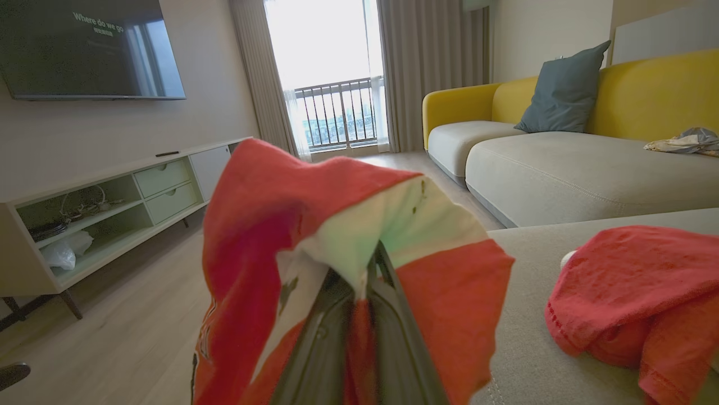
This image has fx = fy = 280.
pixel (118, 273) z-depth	139 centimeters
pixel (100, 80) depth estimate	139 centimeters
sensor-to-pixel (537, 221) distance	90 centimeters
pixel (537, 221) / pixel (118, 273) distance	189 centimeters
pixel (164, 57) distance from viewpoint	185 centimeters
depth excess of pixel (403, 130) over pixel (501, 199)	233 centimeters
